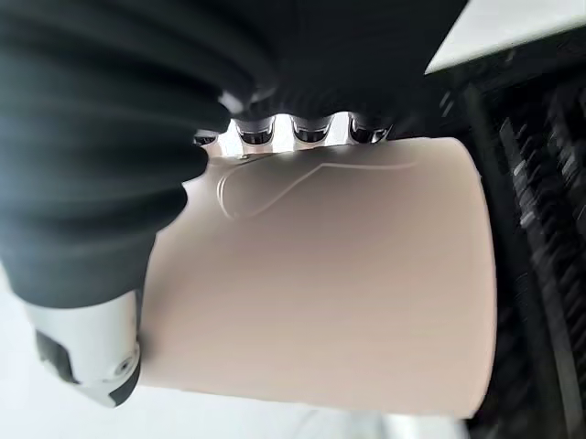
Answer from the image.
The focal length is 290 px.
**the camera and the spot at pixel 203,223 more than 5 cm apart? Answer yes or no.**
yes

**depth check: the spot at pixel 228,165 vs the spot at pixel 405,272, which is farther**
the spot at pixel 228,165

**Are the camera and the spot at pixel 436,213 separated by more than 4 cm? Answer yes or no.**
yes

